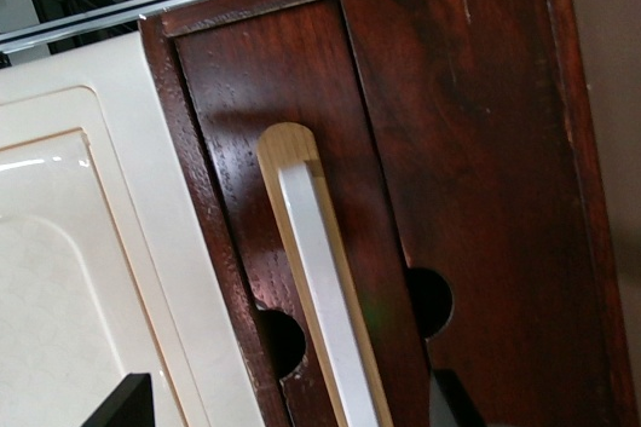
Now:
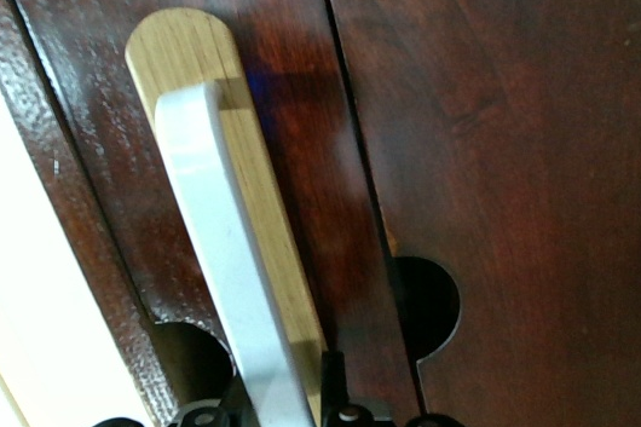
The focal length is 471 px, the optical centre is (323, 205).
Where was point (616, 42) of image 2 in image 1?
[537, 137]
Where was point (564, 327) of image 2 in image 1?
[522, 316]
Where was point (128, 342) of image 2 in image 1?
[240, 324]
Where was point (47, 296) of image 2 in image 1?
[194, 292]
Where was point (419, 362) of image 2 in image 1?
[427, 340]
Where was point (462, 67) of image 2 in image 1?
[446, 152]
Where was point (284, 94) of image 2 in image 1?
[343, 169]
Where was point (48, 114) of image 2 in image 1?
[208, 182]
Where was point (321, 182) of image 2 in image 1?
[363, 220]
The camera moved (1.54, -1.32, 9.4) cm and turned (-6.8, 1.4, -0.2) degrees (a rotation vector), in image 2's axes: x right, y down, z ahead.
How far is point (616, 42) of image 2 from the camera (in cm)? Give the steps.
In image 1: (537, 137)
Lens distortion: small
With the camera's turn undone = (537, 137) rotated by (6.8, -1.4, 0.2) degrees = (529, 80)
Parallax in x = 529 - 616 = -87 px
Pixels from centre = 529 - 323 = 206 px
Depth = (focal length * move right - pixels from centre * move ahead) / parallax = (471 * 1.54 - 206 * 9.4) / (-87) = (725.34 - 1936.4) / (-87) = -1211.06 / (-87) = 13.9 cm
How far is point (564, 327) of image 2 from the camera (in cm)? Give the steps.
In image 1: (522, 316)
Lens distortion: small
With the camera's turn undone = (522, 316) rotated by (6.8, -1.4, 0.2) degrees = (504, 258)
Parallax in y = 258 - 327 = -69 px
Pixels from centre = 258 - 205 = 53 px
Depth = (focal length * move down - pixels from centre * move ahead) / parallax = (471 * (-1.32) - 53 * 9.4) / (-69) = (-621.72 - 498.2) / (-69) = -1119.92 / (-69) = 16.2 cm
